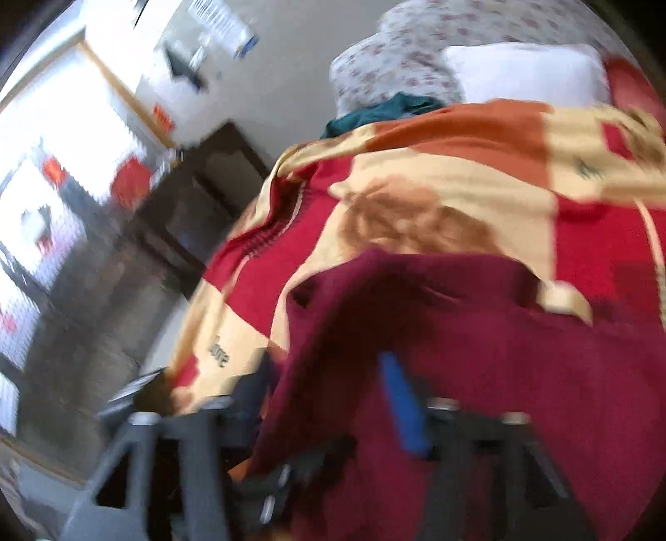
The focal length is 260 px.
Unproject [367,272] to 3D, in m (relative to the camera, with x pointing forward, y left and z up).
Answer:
(0.155, -0.024, 0.009)

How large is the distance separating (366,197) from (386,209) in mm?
28

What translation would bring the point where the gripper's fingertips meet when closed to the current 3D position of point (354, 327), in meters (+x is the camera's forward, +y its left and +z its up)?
(0.029, -0.015, 0.011)

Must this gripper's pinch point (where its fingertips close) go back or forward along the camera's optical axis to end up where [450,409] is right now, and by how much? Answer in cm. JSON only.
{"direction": "back", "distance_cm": 6.2}

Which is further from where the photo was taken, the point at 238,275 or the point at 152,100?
the point at 152,100

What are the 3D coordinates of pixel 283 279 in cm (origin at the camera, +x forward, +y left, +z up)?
(26.5, 4.7, 0.8)

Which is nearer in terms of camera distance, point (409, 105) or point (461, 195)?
point (461, 195)

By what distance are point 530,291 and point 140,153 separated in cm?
247.4

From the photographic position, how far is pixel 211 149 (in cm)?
125.6

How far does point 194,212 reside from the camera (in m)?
1.926

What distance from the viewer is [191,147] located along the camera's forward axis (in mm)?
1174

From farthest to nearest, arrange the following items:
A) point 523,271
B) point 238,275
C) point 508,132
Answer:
point 238,275
point 508,132
point 523,271

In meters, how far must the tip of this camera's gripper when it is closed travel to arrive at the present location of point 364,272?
0.056

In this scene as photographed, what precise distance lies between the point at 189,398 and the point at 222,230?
2131mm

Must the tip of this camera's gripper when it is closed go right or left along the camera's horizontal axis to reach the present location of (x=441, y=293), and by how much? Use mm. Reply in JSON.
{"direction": "right", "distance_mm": 73}

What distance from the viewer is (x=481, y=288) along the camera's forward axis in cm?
14.7

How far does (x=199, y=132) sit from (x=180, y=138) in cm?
30.4

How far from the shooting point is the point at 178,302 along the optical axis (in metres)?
1.884

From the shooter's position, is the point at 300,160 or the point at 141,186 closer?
the point at 300,160

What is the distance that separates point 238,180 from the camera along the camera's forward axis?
1.722 metres

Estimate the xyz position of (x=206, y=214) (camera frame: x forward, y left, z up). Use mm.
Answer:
(2008, 1077, 643)

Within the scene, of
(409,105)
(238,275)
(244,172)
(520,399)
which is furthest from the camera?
(244,172)

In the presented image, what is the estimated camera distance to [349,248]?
243 mm

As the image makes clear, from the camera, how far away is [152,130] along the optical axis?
4.889 feet

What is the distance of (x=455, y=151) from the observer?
0.237 m

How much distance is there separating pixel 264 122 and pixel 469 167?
4.560ft

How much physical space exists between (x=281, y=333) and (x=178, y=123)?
210.1 cm
